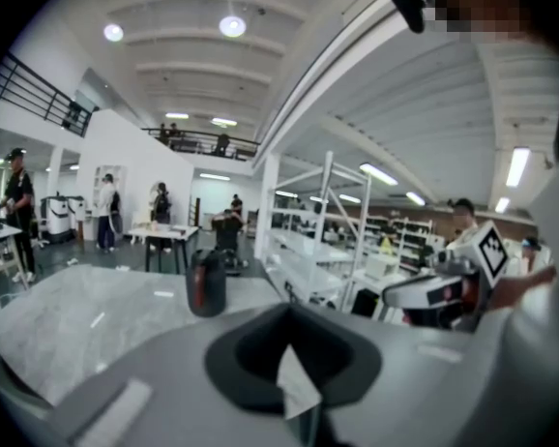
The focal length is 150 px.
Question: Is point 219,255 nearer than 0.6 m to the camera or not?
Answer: Yes

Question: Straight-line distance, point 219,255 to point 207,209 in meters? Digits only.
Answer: 5.55

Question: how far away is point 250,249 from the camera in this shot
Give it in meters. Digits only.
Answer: 3.83

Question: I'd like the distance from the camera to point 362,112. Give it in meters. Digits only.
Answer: 1.50

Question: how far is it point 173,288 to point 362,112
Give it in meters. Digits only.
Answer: 2.53

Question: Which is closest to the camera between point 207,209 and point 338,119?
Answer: point 338,119

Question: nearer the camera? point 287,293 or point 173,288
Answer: point 173,288

